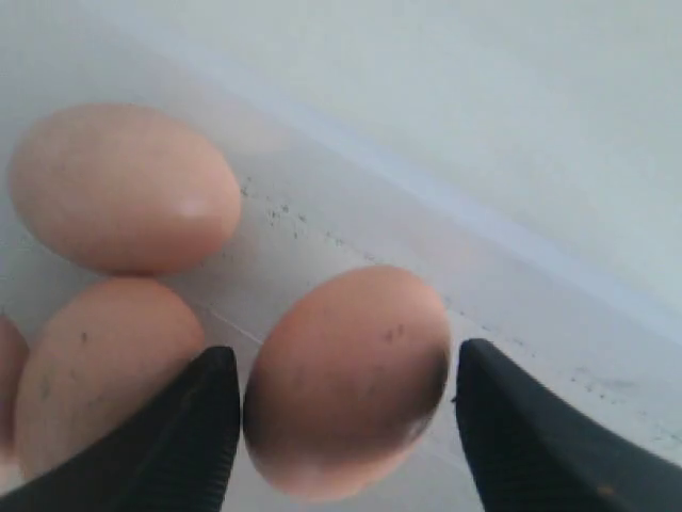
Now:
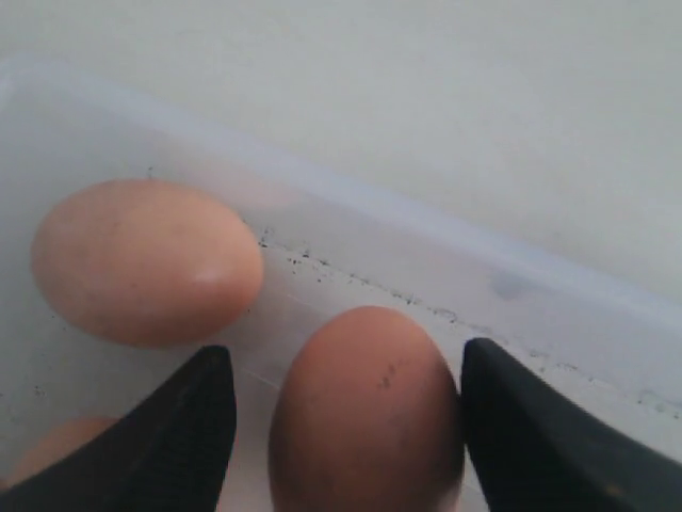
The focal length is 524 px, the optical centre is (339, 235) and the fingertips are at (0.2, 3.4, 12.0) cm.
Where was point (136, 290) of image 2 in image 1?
[115, 217]
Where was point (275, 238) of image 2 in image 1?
[257, 187]
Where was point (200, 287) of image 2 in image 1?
[179, 223]
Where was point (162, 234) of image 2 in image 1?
[146, 164]
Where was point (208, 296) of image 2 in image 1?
[186, 233]
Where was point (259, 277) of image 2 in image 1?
[236, 224]
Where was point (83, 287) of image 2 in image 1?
[60, 207]
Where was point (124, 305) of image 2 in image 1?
[101, 230]
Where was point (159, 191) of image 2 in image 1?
[146, 120]
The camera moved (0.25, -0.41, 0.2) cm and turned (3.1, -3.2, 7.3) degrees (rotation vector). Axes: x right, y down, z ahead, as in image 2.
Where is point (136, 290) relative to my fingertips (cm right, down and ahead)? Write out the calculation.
Same point in image 1: (115, 217)
Lens distortion: small
Without the rotation = (115, 217) rotated by (-3.1, 3.2, -7.3) degrees = (150, 272)
Shift in y = 272 - 290 = -18 px
Pixels from centre = 272 - 235 = 37 px
Depth = (focal length * move down - pixels from centre * move ahead) / shift = (524 * (-0.41) - 37 * 0.2) / (-18) = (-214.84 - 7.4) / (-18) = -222.24 / (-18) = 12.3 cm
Right of the camera = (x - centre x) * depth / focal length = (136 - 339) * 12.3 / 524 = -4.8 cm
Down from the camera = (y - centre y) * depth / focal length = (290 - 235) * 12.3 / 524 = 1.3 cm
From the fingertips = (right, down, depth) - fingertips = (-4.8, 1.3, 12.3) - (0.2, 3.4, 12.0) = (-5.0, -2.1, 0.3) cm
Is that point where the fingertips would close? maybe
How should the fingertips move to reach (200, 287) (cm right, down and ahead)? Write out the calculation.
Same point in image 1: (179, 223)
Lens distortion: small
Without the rotation = (179, 223) rotated by (-3.1, 3.2, -7.3) degrees = (212, 270)
Shift in y = 270 - 287 = -17 px
Pixels from centre = 270 - 235 = 35 px
Depth = (focal length * move down - pixels from centre * move ahead) / shift = (524 * (-0.41) - 35 * 0.2) / (-17) = (-214.84 - 7) / (-17) = -221.84 / (-17) = 13.0 cm
Right of the camera = (x - centre x) * depth / focal length = (200 - 339) * 13.0 / 524 = -3.4 cm
Down from the camera = (y - centre y) * depth / focal length = (287 - 235) * 13.0 / 524 = 1.3 cm
From the fingertips = (right, down, depth) - fingertips = (-3.4, 1.3, 13.0) - (0.2, 3.4, 12.0) = (-3.6, -2.1, 1.0) cm
Is that point where the fingertips would close? no
